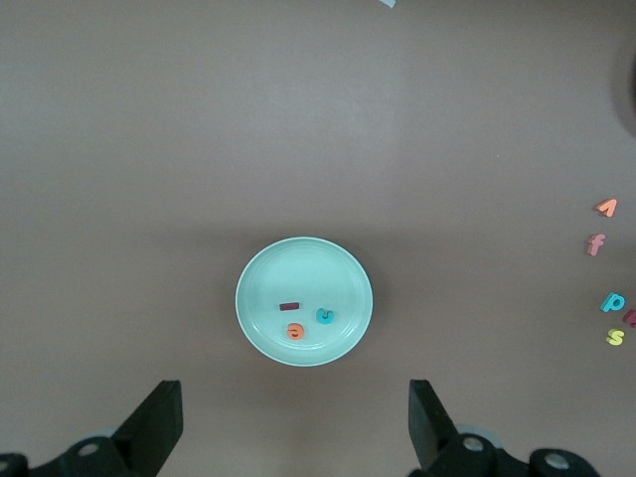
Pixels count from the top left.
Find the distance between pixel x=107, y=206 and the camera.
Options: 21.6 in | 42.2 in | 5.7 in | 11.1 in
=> 21.6 in
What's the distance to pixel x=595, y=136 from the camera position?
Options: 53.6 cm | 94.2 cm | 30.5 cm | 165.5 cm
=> 53.6 cm
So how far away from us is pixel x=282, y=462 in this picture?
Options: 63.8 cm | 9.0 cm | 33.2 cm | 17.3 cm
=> 63.8 cm
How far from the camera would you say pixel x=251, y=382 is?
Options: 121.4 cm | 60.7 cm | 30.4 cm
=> 60.7 cm
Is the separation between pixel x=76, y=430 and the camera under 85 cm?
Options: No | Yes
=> Yes
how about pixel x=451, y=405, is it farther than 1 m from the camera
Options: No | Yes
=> No
